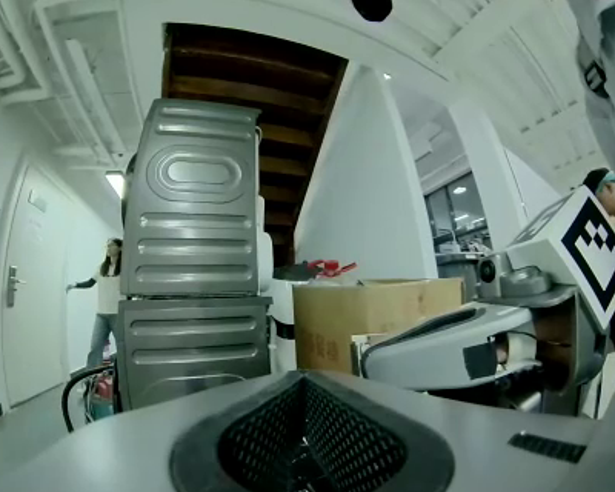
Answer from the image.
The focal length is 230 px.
- For this image, determine the depth of the spot at pixel (386, 132). In centimetres, please.
- about 141 cm
- Taking 300 cm as the threshold, is the spot at pixel (378, 149) beyond it from the camera?
- no
- the depth at the spot at pixel (326, 302), in centimetres?
- about 85 cm
- Which one's nearer, the spot at pixel (306, 240) or the spot at pixel (346, 108)?
- the spot at pixel (346, 108)
- Tell me how far into the scene the spot at pixel (403, 63) sits, measured from the camera. In centimetres, please.
- about 143 cm
- how far is it the spot at pixel (306, 240) to the spot at pixel (314, 268)
In centimetres, please.
- about 156 cm
- Measure how far the spot at pixel (386, 132) and the spot at pixel (403, 63) are from each other. In centimetres, please.
- about 65 cm
